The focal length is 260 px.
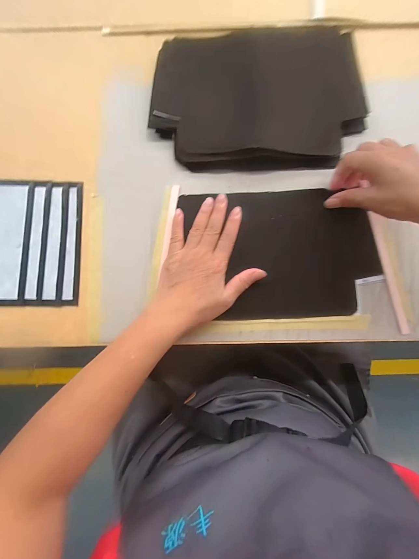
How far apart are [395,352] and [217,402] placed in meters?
0.391

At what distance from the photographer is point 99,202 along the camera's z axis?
0.353 metres

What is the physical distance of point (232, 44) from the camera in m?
0.348

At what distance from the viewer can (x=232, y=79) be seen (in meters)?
0.355

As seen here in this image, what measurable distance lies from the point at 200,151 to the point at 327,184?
0.176m

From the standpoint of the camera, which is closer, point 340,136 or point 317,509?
point 317,509

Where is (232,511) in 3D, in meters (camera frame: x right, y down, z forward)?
(0.017, 0.171, 0.188)

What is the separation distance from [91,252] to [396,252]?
41.2 centimetres

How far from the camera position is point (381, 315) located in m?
0.334

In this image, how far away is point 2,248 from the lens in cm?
34.2

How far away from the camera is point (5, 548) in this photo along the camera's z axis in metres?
0.193

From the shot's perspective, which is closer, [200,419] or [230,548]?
[230,548]

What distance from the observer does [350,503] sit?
0.179 metres

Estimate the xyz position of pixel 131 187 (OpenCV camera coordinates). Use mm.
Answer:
(-108, -127, 355)

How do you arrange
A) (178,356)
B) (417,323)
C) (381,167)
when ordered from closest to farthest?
(381,167)
(417,323)
(178,356)

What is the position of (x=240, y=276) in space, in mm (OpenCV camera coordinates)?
(39, -4, 325)

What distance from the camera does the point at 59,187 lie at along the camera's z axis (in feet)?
1.170

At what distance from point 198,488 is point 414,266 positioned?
36.6 cm

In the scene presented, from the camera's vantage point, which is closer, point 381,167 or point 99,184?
point 381,167

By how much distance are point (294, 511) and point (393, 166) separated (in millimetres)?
322

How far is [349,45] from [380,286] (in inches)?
12.82

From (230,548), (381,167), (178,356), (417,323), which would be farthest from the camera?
(178,356)

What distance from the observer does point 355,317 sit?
33.5cm
